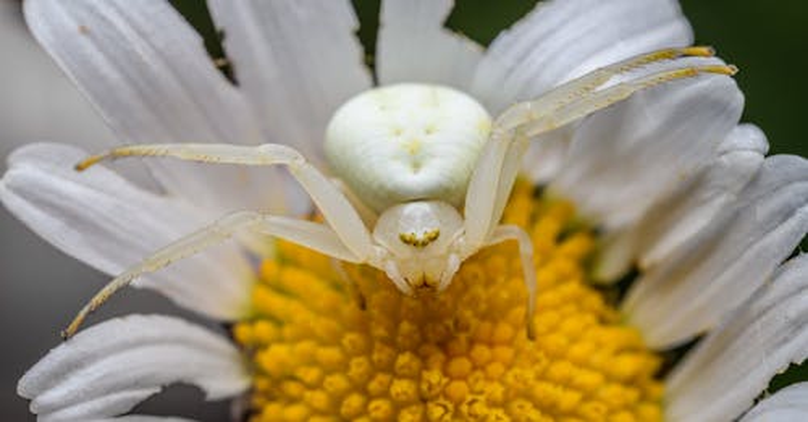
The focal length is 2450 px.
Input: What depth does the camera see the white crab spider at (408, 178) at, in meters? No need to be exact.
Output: 0.08 m
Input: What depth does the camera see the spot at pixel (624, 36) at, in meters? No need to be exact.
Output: 0.09 m
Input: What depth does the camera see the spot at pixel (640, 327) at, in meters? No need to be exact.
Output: 0.09 m
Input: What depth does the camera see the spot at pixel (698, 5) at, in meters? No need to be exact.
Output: 0.10 m
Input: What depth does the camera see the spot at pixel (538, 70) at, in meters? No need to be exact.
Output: 0.09 m
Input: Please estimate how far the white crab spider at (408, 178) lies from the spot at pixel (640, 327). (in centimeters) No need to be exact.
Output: 1 cm
